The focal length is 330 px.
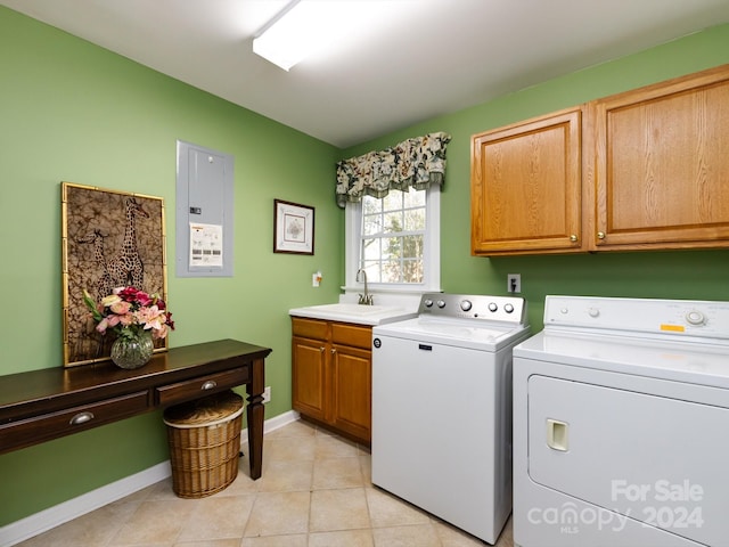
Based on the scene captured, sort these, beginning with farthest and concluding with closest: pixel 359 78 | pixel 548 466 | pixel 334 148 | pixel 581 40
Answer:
pixel 334 148 > pixel 359 78 > pixel 581 40 > pixel 548 466

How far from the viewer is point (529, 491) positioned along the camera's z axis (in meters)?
1.40

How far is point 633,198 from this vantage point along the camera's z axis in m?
1.52

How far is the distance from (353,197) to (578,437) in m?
2.39

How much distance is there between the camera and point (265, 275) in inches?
101

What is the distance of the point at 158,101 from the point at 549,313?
8.53 feet

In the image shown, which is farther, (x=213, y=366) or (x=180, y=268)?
(x=180, y=268)

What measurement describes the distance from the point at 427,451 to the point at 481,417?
38cm

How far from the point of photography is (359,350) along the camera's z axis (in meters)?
2.24

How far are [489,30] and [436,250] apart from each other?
4.56ft

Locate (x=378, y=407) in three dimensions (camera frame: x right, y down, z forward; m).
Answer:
(0.08, 0.77, 1.89)

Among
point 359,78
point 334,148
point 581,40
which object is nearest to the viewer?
point 581,40

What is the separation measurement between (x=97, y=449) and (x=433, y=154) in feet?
9.06

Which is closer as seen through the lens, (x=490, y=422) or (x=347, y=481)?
(x=490, y=422)

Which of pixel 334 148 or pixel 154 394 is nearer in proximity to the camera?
pixel 154 394

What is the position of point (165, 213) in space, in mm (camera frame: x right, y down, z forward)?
(-1219, -367, 2008)

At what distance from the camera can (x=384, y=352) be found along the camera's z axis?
1858 mm

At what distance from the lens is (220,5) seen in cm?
149

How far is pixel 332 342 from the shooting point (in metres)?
2.41

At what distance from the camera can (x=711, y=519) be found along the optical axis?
1.07 meters

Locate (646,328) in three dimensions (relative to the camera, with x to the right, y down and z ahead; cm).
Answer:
(131, 26, 152)

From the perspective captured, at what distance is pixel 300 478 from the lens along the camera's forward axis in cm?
200

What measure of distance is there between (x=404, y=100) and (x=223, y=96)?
1263mm
